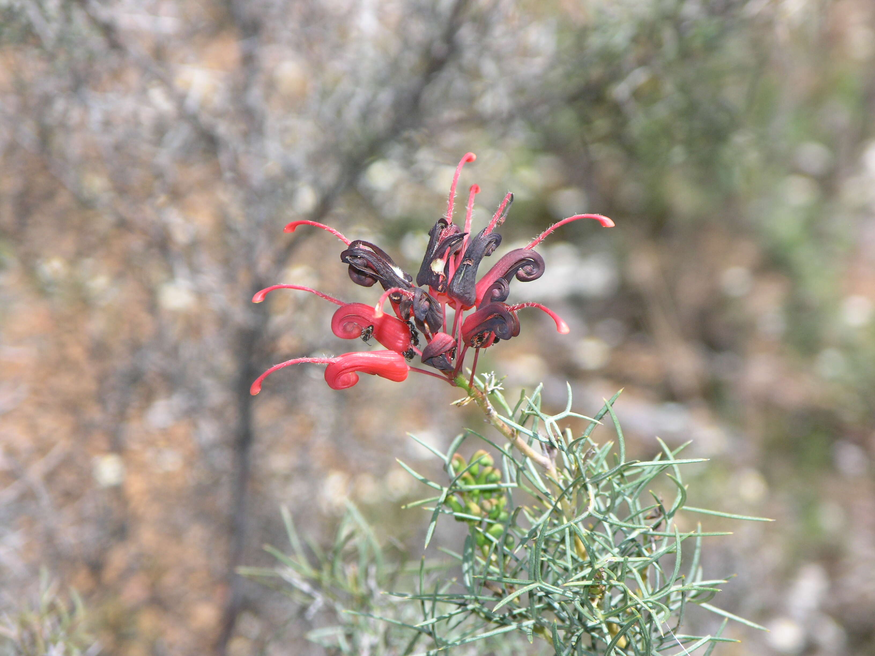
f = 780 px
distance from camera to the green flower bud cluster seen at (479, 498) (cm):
11.9
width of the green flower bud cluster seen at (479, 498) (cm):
0.9
